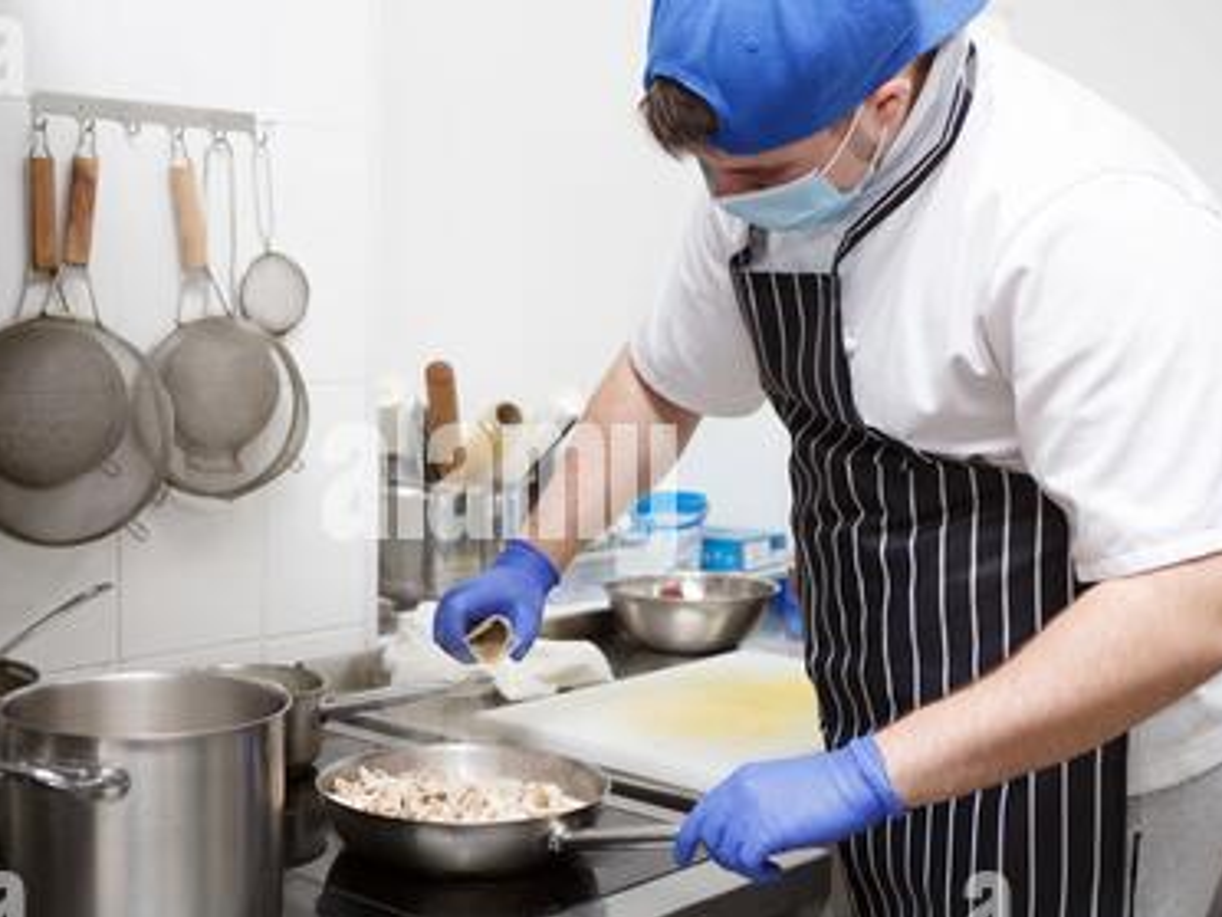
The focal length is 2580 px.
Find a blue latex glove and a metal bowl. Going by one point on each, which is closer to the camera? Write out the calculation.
Blue latex glove: pixel (790, 810), depth ≈ 210.9 cm
Metal bowl: pixel (691, 609), depth ≈ 322.0 cm
Depths: 210.9 < 322.0
Closer: blue latex glove
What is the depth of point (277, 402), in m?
2.914
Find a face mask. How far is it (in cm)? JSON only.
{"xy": [803, 195], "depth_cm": 223.2}
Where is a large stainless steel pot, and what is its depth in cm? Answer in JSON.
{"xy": [146, 820], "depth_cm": 200.6}
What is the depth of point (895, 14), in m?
2.148
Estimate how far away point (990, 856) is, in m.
2.356
